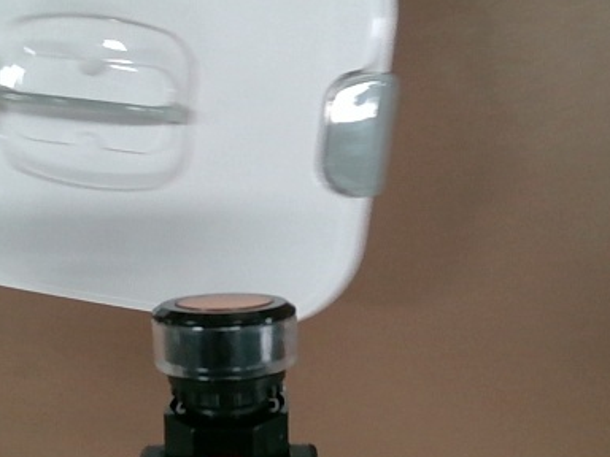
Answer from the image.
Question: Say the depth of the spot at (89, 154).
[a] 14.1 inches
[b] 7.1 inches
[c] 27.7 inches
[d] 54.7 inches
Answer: a

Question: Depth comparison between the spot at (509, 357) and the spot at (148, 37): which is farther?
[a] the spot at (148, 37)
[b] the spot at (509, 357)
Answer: b

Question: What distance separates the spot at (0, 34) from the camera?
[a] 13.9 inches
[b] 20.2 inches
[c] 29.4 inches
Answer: a

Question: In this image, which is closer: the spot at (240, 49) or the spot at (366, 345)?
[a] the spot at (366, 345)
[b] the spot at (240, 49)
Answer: b

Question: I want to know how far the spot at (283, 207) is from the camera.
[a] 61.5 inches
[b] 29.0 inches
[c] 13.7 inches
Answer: c

